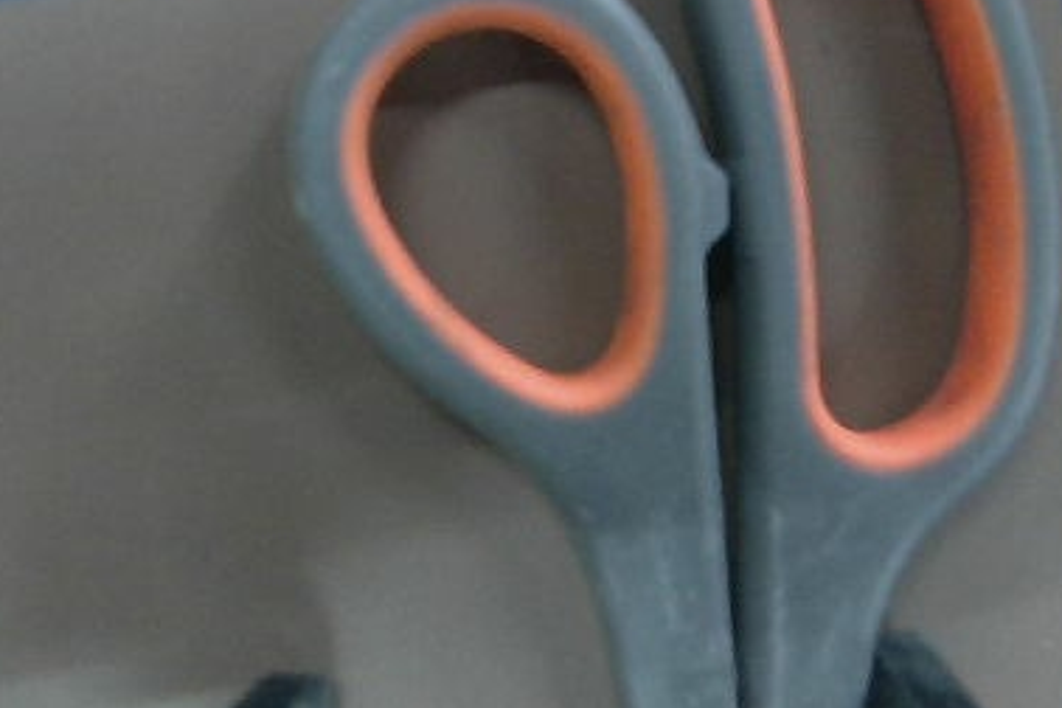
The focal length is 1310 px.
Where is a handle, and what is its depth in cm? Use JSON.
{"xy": [841, 504], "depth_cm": 13.5}
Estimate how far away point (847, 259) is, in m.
0.147
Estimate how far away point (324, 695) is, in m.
0.142
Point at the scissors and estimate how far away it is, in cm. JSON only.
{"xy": [740, 619], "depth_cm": 13.7}
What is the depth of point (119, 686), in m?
0.140
